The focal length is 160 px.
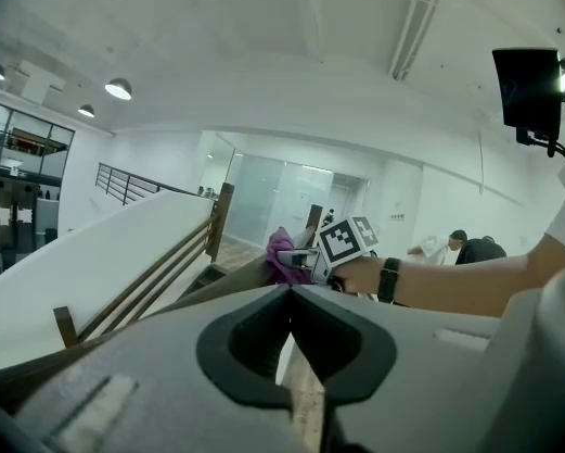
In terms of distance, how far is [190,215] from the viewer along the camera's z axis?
1.920 meters

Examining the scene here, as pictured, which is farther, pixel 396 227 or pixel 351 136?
pixel 396 227

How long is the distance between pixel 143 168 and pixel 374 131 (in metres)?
4.835

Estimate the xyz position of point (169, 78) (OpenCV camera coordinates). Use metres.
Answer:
(-2.762, -3.413, 2.508)

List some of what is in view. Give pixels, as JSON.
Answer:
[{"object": "handrail", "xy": [214, 291]}, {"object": "cloth", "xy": [278, 243]}]

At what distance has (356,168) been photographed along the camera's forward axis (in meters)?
3.359

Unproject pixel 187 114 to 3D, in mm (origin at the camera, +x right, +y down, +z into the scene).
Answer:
(-1820, -2038, 2388)

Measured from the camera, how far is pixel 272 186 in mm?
4089

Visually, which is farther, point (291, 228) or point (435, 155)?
point (291, 228)

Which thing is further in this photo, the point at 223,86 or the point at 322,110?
the point at 223,86

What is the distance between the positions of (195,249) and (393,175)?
3.486 metres

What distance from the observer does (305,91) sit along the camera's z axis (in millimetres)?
1832

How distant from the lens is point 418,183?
5.564 feet

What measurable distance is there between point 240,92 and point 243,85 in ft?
0.523

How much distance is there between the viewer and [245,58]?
6.617 feet

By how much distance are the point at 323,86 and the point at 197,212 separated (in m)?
2.474

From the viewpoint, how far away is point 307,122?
6.092 ft

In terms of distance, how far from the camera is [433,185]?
5.054 ft
